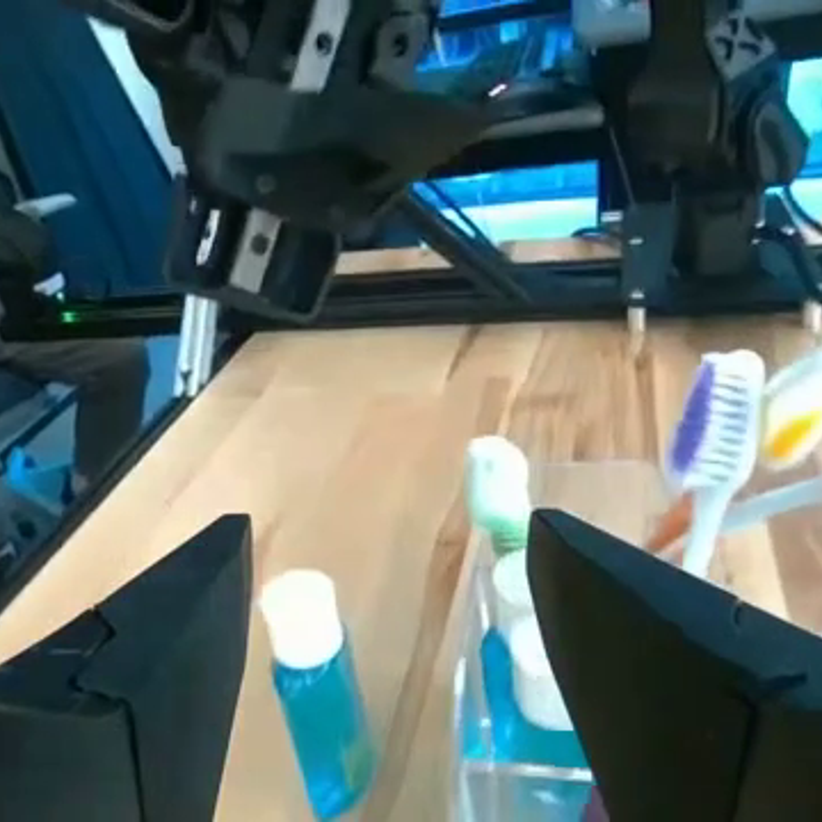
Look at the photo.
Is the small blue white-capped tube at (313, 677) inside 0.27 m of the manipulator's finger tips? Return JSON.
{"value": true}
